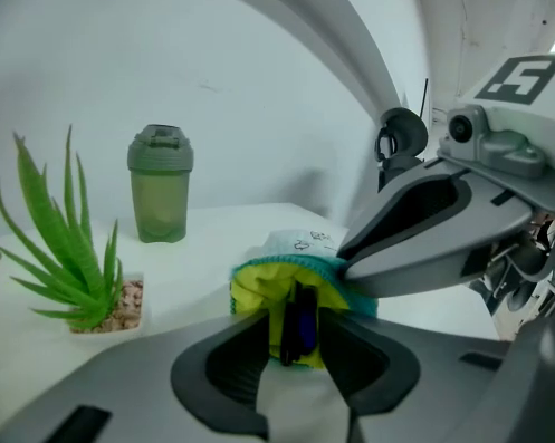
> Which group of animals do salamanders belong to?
The amphibians
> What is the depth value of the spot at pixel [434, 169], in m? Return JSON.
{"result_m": 0.087}
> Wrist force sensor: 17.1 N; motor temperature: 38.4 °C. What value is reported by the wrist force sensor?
The wrist force sensor reports 17.1 N.
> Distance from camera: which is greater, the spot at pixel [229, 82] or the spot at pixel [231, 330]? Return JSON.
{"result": "spot at pixel [229, 82]"}
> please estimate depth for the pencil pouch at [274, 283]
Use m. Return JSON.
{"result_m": 0.106}
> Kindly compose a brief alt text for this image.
Two robotic grippers meet at a teal and yellow fabric item on a white surface.
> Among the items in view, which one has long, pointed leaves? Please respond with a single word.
Plant
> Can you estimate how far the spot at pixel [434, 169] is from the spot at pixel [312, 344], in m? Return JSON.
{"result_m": 0.146}
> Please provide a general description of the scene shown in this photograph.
The photograph shows a white surface against a pale wall, viewed between the grey and black fingers of a gripper. A spiky green plant in a white pot and a green bottle with a lid stand on the left, while a teal and yellow fabric item lies open near the fingertips. Another robotic gripper reaches in from the right and appears to be touching the fabric item.
